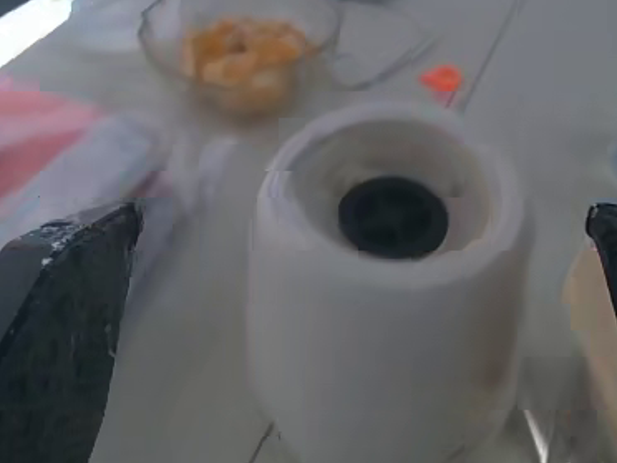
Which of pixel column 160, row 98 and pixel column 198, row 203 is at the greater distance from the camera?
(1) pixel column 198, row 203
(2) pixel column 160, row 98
2
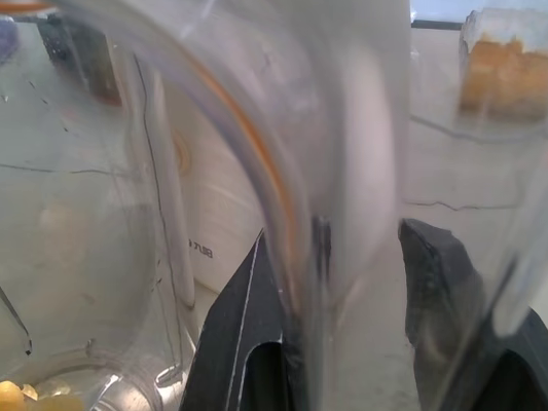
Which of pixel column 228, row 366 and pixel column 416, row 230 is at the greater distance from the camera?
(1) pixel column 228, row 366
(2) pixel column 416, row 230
2
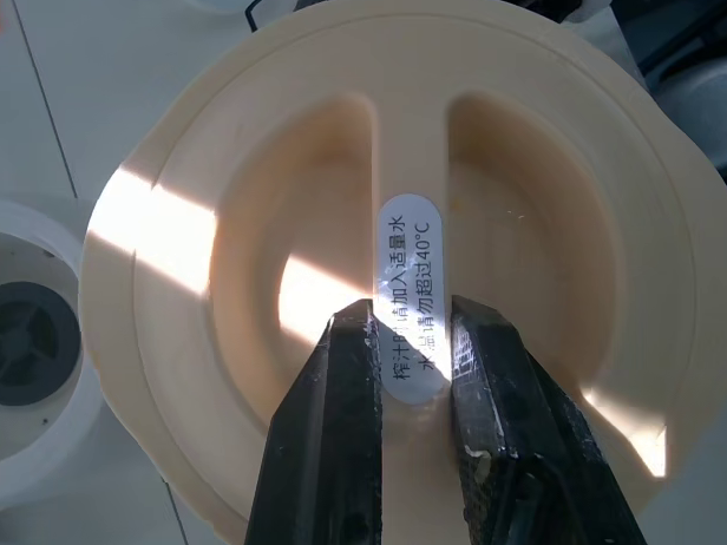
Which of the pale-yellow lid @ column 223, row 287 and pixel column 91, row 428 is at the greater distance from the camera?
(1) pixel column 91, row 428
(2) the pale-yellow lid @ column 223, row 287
1
